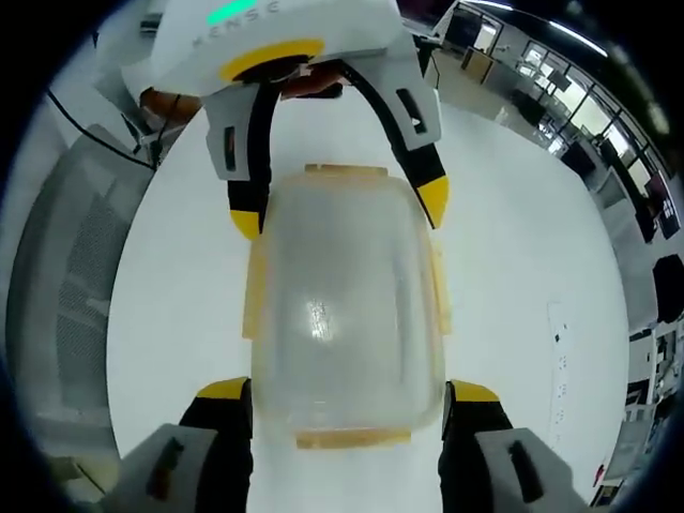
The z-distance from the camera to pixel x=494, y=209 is 0.257 m.
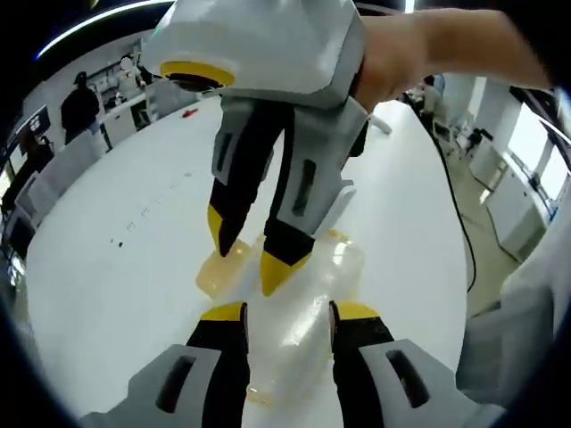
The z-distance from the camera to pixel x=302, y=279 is 0.231 m.
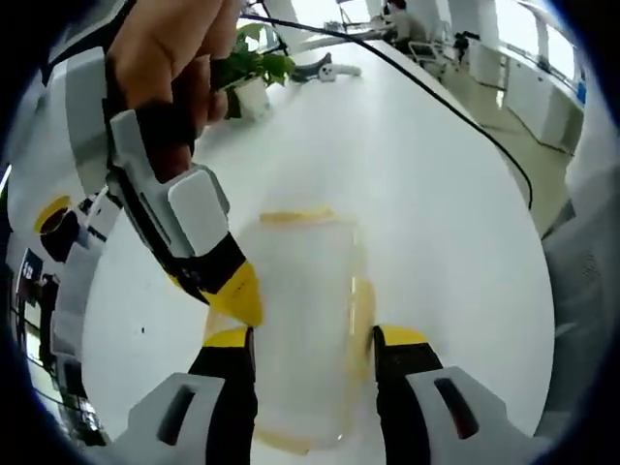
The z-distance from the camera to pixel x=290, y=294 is 0.205 m.
